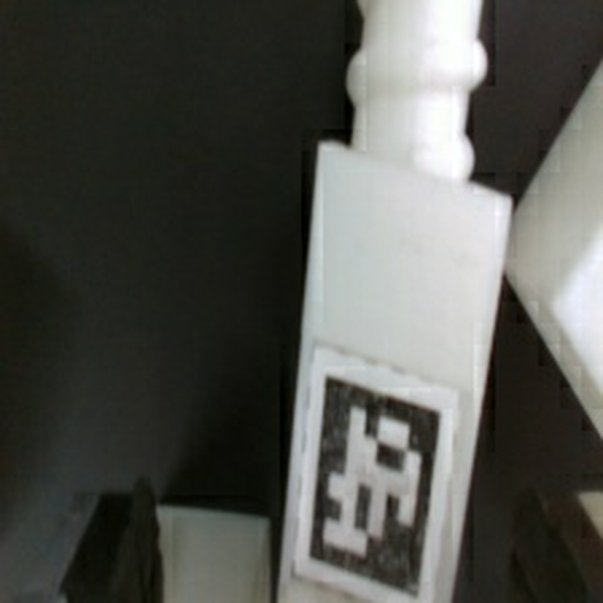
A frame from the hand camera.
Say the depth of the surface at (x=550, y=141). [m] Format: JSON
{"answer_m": 0.091}
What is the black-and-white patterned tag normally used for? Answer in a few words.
Helping cameras track an object's position
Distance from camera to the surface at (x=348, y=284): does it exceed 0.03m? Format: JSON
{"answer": true}
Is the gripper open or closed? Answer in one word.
Open
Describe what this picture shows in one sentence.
A white furniture-leg-like part with a turned, rounded end and a black-and-white tag on its square section lies on a black surface, with other white pieces at the edges and dark gripper fingers at the bottom.
